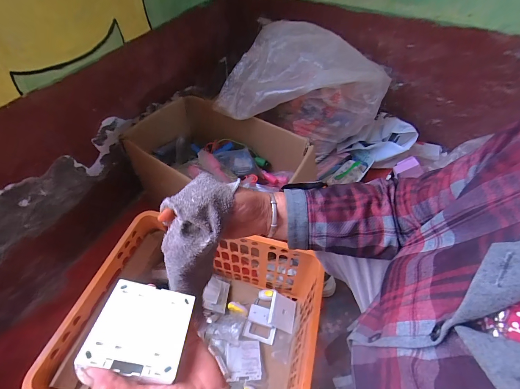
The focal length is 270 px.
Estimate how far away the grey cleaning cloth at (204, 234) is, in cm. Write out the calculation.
Endpoints: (206, 173), (170, 290)
Physical size ≈ 15.2 cm
Size in the image = √((206 - 170)² + (290 - 173)²) = 122 px
Depth = focal length · physical size / size in the image = 270 · 15.2 / 122 = 33.6 cm
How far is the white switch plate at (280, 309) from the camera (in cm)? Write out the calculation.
Endpoints: (274, 291), (291, 333)
Physical size ≈ 12.9 cm
Size in the image = √((291 - 274)² + (333 - 291)²) = 45 px
Depth = focal length · physical size / size in the image = 270 · 12.9 / 45 = 77.4 cm
